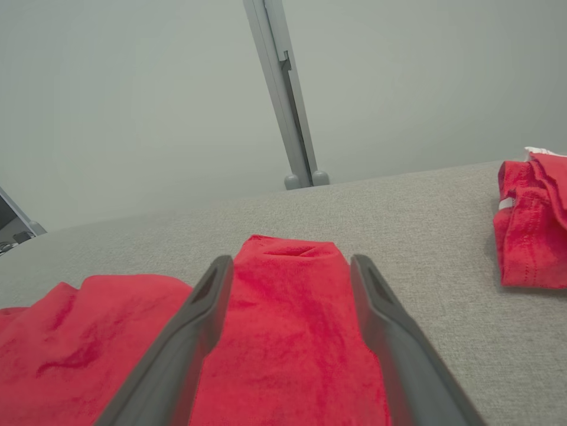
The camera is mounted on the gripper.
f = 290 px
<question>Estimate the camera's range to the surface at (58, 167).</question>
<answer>Looks like 876 mm.</answer>
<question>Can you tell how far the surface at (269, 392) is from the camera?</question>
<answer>I'd estimate 169 mm.</answer>
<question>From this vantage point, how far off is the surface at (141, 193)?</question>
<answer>The surface at (141, 193) sits about 877 mm away.</answer>
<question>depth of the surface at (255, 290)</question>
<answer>I'd estimate 228 mm.</answer>
